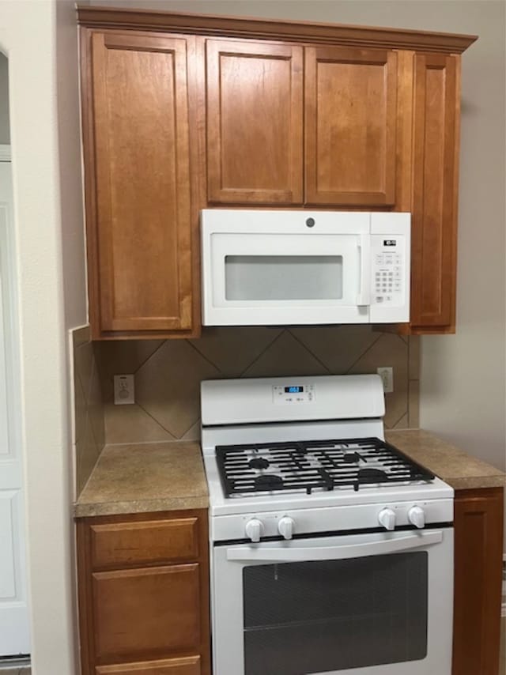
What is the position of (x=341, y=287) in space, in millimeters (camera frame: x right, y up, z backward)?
(308, 174, -1616)

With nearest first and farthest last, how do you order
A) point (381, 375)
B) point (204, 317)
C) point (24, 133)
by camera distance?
point (24, 133), point (204, 317), point (381, 375)

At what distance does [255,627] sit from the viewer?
54.1 inches

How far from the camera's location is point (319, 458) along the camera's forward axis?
1.69 meters

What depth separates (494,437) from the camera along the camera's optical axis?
2156 mm

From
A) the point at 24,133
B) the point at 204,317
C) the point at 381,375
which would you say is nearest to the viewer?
the point at 24,133

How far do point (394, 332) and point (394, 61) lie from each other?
968mm

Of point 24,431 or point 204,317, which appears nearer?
point 24,431

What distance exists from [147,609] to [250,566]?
334 mm

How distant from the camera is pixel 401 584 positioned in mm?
1436

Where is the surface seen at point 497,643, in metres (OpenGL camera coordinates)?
(0.82, -1.02, -1.56)

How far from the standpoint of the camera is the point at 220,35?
1.54m

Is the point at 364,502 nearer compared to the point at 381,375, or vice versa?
the point at 364,502

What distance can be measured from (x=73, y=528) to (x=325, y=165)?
1.41 metres

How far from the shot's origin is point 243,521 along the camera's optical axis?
4.42 ft

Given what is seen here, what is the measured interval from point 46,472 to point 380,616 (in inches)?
42.9

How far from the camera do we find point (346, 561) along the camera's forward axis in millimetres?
1398

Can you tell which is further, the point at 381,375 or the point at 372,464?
the point at 381,375

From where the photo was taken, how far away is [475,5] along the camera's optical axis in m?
2.02

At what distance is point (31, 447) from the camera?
4.32 ft

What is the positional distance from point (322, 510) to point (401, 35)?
63.0 inches

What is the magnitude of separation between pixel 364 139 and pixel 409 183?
23 centimetres

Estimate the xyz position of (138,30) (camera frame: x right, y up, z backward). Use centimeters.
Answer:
(-37, 99, -150)
